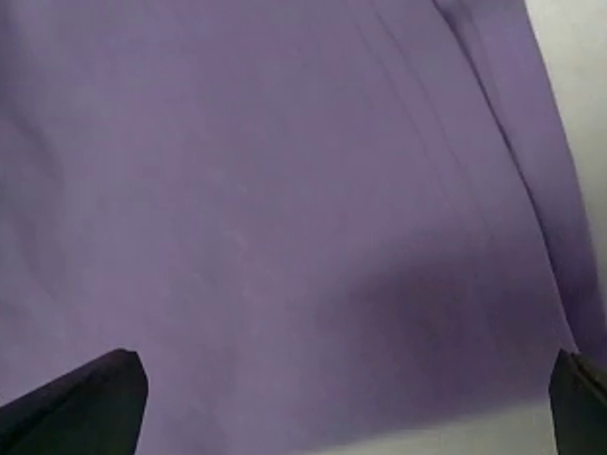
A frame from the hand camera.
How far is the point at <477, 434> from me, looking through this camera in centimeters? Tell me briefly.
21.6 centimeters from the camera.
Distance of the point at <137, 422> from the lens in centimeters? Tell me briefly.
Somewhere near 14.8 centimeters.
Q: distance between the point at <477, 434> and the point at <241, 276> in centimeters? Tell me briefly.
Approximately 8.4 centimeters.
